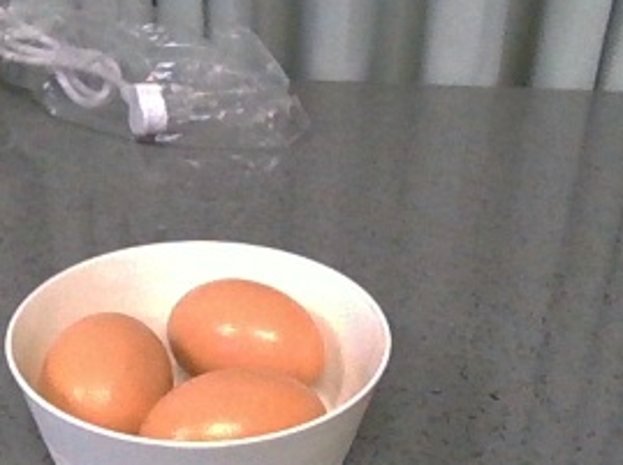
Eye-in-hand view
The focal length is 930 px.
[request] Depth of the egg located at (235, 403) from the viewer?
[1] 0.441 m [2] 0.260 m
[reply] [2] 0.260 m
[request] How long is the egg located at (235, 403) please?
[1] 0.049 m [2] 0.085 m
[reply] [1] 0.049 m
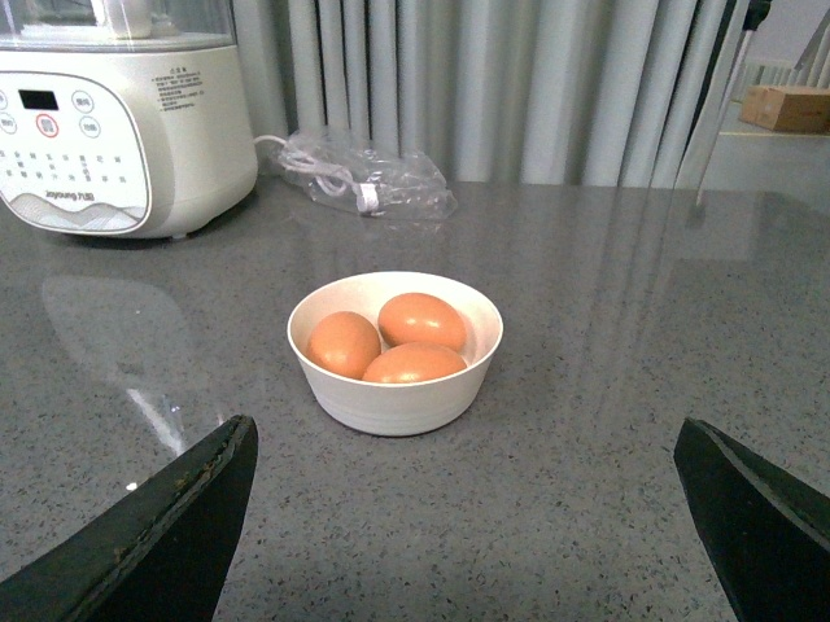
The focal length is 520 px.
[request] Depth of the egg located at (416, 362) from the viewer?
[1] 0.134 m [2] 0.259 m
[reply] [2] 0.259 m
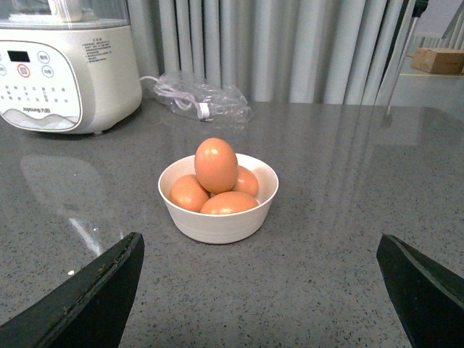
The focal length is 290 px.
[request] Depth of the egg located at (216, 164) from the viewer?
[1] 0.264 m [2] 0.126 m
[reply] [1] 0.264 m
